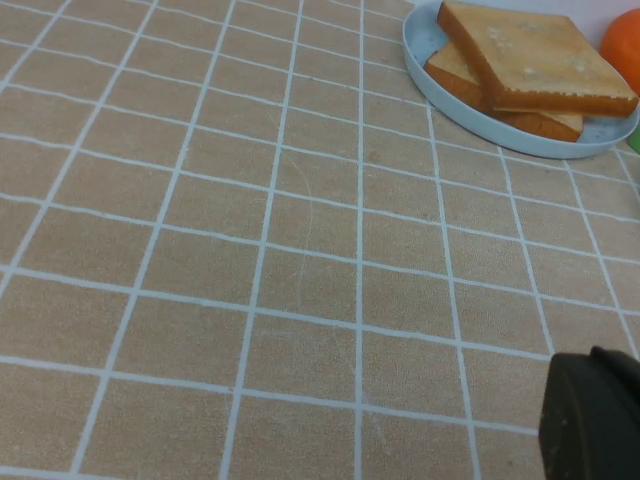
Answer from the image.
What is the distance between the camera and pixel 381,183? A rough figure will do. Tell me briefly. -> Pixel 381,183 sits 343 mm from the camera.
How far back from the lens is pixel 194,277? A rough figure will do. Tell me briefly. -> From the viewpoint of this photo, pixel 194,277 is 267 mm away.
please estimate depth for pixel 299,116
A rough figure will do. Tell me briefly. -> Relative to the camera, pixel 299,116 sits at a depth of 368 mm.
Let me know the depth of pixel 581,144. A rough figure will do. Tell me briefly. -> Pixel 581,144 has a depth from the camera of 388 mm.
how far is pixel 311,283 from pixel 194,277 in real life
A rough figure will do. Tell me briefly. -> The vector from pixel 194,277 to pixel 311,283 has a length of 52 mm.
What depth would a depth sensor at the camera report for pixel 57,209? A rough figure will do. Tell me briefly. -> Pixel 57,209 is at a depth of 276 mm.
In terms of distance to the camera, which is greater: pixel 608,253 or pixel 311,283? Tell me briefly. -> Between pixel 311,283 and pixel 608,253, the one that lies farther from the camera is pixel 608,253.
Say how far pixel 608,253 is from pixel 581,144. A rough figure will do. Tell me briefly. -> The vector from pixel 608,253 to pixel 581,144 has a length of 82 mm.
